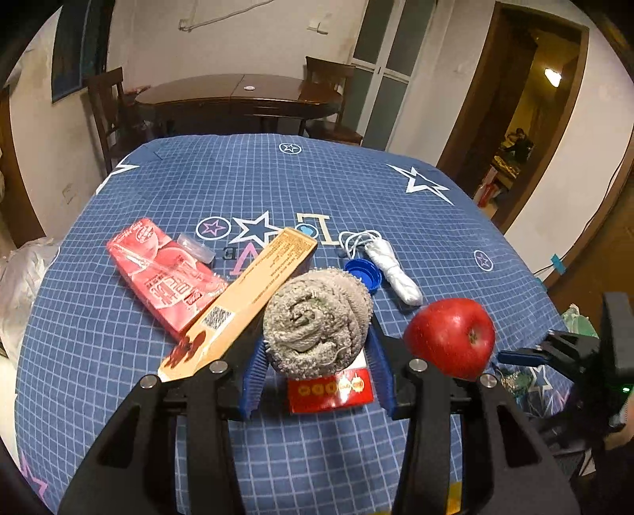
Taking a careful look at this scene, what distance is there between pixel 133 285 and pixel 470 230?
0.467 meters

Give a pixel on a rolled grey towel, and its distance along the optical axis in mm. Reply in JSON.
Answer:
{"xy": [317, 321], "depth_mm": 95}

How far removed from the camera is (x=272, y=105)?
756mm

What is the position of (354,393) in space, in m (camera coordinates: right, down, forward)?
(0.023, 0.084, 0.140)

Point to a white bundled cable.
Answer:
(396, 269)

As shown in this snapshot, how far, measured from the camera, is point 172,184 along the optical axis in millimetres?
291

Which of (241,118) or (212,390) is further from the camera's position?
(241,118)

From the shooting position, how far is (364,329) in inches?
4.11

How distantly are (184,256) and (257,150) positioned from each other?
29.5 cm

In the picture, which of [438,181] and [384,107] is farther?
[384,107]

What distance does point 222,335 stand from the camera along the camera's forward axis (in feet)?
0.398

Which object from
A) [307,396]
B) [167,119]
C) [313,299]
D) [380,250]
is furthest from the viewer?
[167,119]

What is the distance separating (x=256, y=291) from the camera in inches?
5.73

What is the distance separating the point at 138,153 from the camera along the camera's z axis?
0.345 metres

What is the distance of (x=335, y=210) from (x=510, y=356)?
0.904 ft

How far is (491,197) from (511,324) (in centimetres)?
300.7

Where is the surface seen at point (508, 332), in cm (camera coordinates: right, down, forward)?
(23.5, 8.7, 22.5)

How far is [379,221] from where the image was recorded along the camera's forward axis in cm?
31.5

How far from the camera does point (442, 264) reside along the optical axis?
28.1cm
